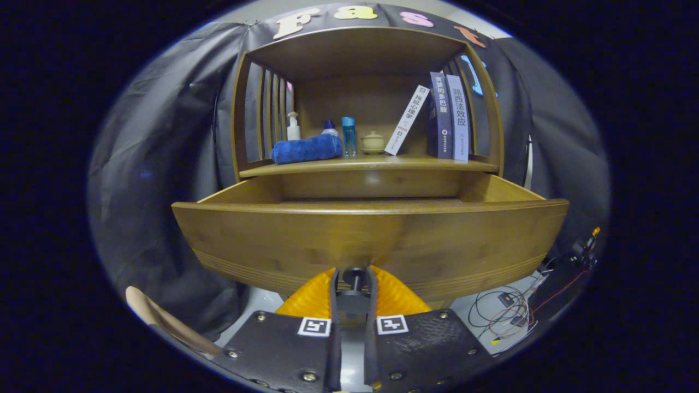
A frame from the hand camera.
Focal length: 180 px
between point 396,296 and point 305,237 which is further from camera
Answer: Point 305,237.
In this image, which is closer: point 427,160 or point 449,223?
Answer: Point 449,223.
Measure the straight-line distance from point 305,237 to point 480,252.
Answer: 17.9 cm.
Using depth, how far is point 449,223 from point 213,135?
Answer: 86.6 cm.
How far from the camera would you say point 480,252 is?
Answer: 14.6 cm.
